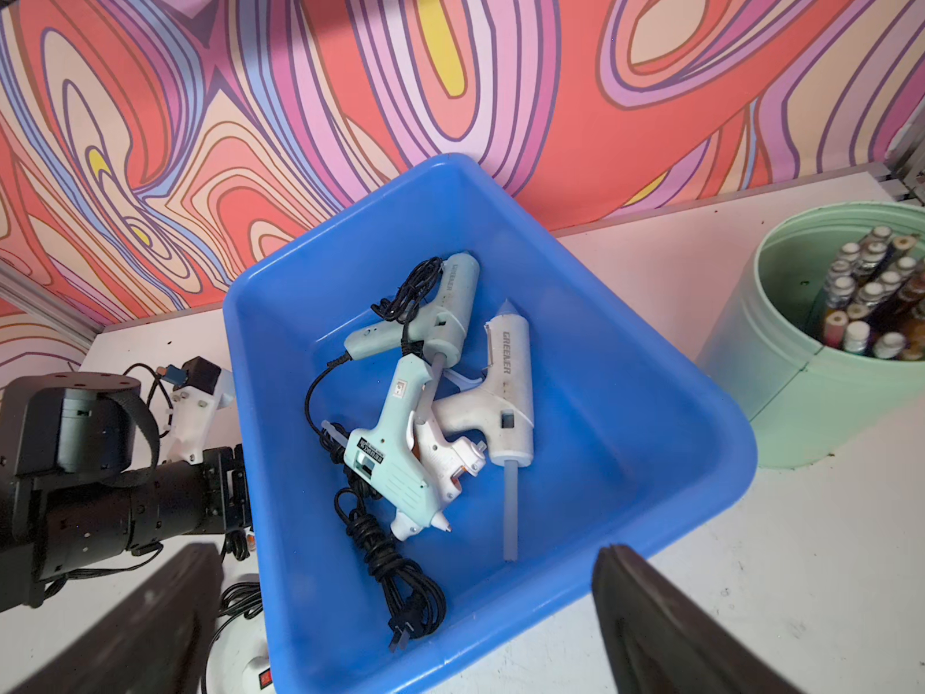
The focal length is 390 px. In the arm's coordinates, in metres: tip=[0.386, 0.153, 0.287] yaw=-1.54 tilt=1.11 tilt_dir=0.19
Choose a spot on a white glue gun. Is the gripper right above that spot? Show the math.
White glue gun: pixel (492, 408)
Spot straight below the gripper: (495, 612)
Error right in the picture: about 0.004 m
Error up in the picture: about 0.154 m
Picture right, in the arm's axes = (cos(yaw), sin(yaw)) = (cos(-1.54), sin(-1.54)) = (0.031, -1.000)
Picture up, in the arm's axes = (-sin(yaw), cos(yaw)) = (1.000, 0.031)
Move = error right * picture right + error up * picture up = 0.004 * (0.031, -1.000) + 0.154 * (1.000, 0.031) = (0.154, 0.001) m
Target = tip + move = (0.386, 0.153) + (0.154, 0.001) = (0.540, 0.154) m
Length of the move = sqrt(0.154^2 + 0.001^2) = 0.154 m
Lined up (within 0.02 m)? 0.154 >= 0.02, so no
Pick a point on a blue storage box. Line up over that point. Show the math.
Blue storage box: pixel (646, 449)
Spot straight below the gripper: (495, 612)
Error right in the picture: about 0.119 m
Error up in the picture: about 0.104 m
Picture right, in the arm's axes = (cos(yaw), sin(yaw)) = (cos(-1.54), sin(-1.54)) = (0.031, -1.000)
Picture up, in the arm's axes = (-sin(yaw), cos(yaw)) = (1.000, 0.031)
Move = error right * picture right + error up * picture up = 0.119 * (0.031, -1.000) + 0.104 * (1.000, 0.031) = (0.108, -0.116) m
Target = tip + move = (0.386, 0.153) + (0.108, -0.116) = (0.494, 0.037) m
Length of the move = sqrt(0.108^2 + (-0.116)^2) = 0.158 m
Lined up to begin with (within 0.02 m)? 0.158 >= 0.02, so no
